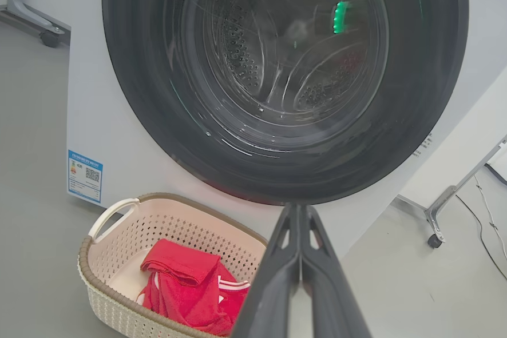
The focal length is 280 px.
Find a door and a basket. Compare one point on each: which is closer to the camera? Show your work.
Door: pixel (282, 78), depth ≈ 44.0 cm
Basket: pixel (116, 300), depth ≈ 34.1 cm
Compare the depths: 34.1 < 44.0
Closer to the camera: basket
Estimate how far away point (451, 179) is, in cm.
114.9
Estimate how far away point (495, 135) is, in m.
1.036
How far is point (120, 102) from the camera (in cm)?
43.9
